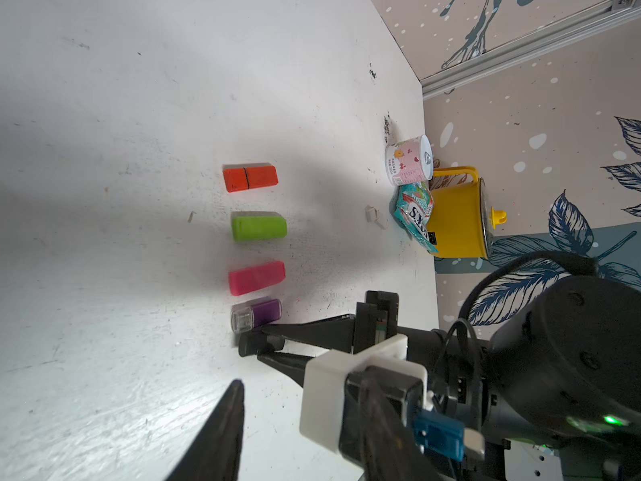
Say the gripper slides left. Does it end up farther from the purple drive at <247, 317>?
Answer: no
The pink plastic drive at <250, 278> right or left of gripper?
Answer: left
